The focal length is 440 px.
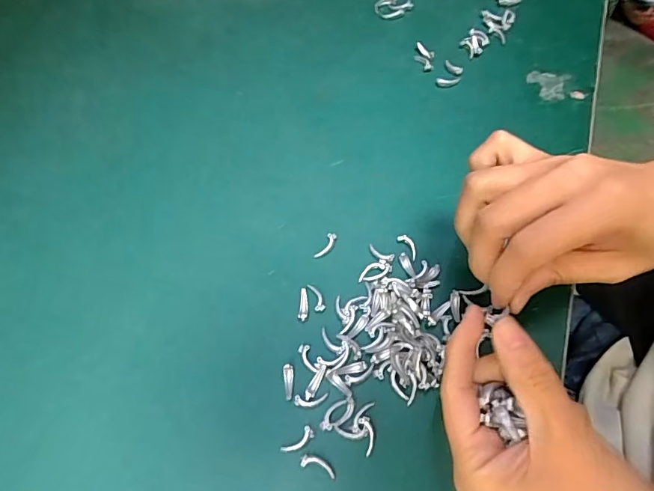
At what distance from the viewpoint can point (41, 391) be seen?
269 mm

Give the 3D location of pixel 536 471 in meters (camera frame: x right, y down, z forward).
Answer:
(0.082, 0.089, 0.173)

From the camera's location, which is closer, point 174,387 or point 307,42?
point 174,387

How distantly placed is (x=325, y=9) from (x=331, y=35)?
0.133 ft

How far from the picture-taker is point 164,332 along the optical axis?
0.282 meters

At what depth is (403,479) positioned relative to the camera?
0.781 ft

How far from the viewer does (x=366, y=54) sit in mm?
395

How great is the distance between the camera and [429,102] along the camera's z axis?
1.184 feet

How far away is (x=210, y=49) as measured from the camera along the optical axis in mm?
411

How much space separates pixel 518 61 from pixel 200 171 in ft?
0.919

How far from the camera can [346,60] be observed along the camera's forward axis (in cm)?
39.4

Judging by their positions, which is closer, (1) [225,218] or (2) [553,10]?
(1) [225,218]

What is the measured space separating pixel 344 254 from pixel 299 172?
0.079 meters

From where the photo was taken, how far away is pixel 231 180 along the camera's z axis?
1.110 feet

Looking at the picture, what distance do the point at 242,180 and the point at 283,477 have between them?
20.6 cm

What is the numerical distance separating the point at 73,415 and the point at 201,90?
0.875 feet

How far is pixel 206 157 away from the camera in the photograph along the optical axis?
1.154ft

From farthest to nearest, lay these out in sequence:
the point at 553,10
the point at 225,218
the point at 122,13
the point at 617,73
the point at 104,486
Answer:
1. the point at 617,73
2. the point at 122,13
3. the point at 553,10
4. the point at 225,218
5. the point at 104,486

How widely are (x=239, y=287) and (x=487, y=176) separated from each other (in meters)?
0.171

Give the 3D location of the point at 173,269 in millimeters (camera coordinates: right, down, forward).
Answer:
(-105, 17, 303)

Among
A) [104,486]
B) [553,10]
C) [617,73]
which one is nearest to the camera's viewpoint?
[104,486]

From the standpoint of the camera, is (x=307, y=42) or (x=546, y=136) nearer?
(x=546, y=136)

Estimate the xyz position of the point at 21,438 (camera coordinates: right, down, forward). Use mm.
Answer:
(-178, 112, 257)
